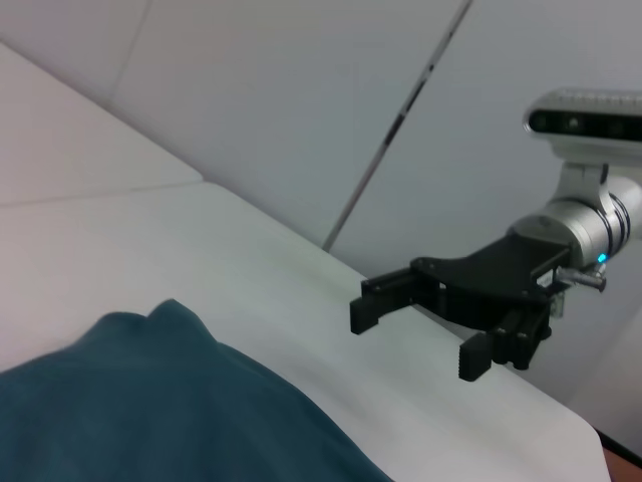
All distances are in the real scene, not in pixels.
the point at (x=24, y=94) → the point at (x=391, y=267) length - 514 mm
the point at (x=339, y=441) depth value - 407 mm
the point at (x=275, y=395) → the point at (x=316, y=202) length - 434 mm
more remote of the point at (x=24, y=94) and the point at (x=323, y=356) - The point at (x=24, y=94)
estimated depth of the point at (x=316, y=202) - 820 mm
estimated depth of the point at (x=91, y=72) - 891 mm
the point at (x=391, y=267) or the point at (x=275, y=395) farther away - The point at (x=391, y=267)
